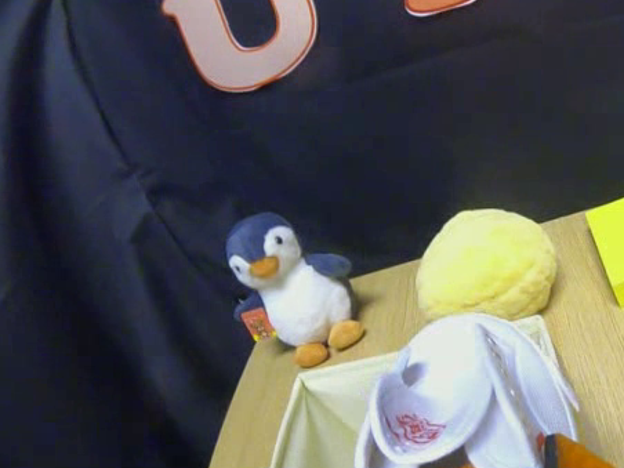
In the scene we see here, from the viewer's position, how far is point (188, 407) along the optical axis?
97.3cm

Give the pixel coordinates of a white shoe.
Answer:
(464, 407)

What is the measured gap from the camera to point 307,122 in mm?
777

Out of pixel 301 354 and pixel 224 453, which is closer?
pixel 224 453

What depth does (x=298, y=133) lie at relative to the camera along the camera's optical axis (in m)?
0.795

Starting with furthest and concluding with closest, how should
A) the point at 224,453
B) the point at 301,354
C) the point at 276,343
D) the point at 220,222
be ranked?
the point at 220,222, the point at 276,343, the point at 301,354, the point at 224,453

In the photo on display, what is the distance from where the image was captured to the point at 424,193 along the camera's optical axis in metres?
0.765

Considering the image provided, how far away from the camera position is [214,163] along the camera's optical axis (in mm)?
908

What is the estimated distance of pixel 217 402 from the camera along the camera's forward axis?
3.355 ft

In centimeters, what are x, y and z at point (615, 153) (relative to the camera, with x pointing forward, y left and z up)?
(58.7, -46.4, 15.7)

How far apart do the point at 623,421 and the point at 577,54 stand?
1.895ft

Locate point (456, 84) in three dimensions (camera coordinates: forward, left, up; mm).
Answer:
(639, -202, 265)

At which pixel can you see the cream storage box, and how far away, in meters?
(312, 454), 0.306 meters

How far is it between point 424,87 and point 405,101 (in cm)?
4.1

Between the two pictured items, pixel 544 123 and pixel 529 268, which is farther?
pixel 544 123

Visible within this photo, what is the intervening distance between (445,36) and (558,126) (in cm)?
24.2

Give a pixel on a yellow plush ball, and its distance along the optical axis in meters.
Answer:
(486, 264), 0.431 meters

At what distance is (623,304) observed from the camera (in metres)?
0.389

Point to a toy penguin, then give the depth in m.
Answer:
(290, 286), 0.604 m

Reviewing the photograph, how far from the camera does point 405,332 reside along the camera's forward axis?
57.1 cm

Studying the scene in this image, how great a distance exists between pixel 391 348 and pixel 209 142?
58.3cm
